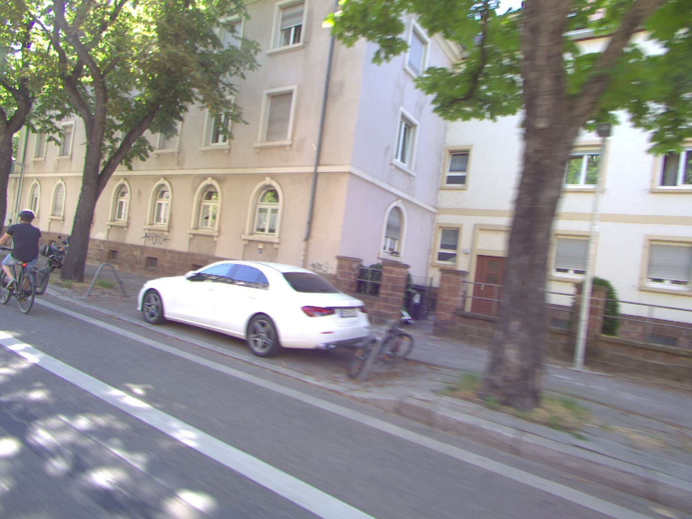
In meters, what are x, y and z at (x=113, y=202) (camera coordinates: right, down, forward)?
(-10.32, -2.42, 19.82)

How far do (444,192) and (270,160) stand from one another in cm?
699

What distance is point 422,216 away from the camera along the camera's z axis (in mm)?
16253

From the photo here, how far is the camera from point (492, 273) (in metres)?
15.6

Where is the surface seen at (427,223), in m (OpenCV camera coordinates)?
(3.19, -1.37, 16.57)

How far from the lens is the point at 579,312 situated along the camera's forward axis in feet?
27.7

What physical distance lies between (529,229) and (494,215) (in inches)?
445

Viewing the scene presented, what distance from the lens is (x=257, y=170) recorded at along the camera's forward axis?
47.4 feet

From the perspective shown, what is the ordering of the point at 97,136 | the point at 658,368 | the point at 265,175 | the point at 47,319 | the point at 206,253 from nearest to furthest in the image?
the point at 658,368 < the point at 47,319 < the point at 97,136 < the point at 265,175 < the point at 206,253

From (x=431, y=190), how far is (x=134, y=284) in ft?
36.5

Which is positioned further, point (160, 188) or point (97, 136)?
point (160, 188)

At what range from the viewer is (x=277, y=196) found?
50.4 feet

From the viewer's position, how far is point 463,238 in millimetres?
16295

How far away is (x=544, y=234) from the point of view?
4.92m

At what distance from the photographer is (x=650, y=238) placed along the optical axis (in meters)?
12.7

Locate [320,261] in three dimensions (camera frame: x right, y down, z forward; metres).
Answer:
(-0.73, 0.07, 12.58)

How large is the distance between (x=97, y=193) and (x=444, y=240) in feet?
38.8

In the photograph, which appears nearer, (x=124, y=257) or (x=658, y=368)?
(x=658, y=368)

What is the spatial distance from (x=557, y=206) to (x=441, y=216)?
39.7 ft

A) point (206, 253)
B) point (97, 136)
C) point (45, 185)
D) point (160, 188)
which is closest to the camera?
point (97, 136)

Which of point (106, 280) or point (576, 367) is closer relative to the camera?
point (576, 367)

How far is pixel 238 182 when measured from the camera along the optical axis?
15032 millimetres

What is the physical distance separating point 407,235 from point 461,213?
2685 mm
